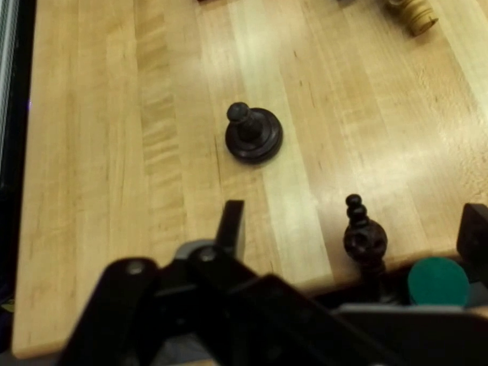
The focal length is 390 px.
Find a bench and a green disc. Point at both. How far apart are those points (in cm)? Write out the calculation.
Bench: pixel (126, 194), depth ≈ 26.3 cm
Green disc: pixel (439, 282), depth ≈ 19.4 cm
Offset in the image plane ≈ 18.6 cm
Depth offset = 26.3 - 19.4 = 6.9 cm
Straight-line distance = √(offset in the image plane² + depth offset²) = √(18.6² + 6.9²) = 19.8 cm
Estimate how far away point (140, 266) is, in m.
0.105
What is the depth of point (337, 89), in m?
0.251
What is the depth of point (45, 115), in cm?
30.8
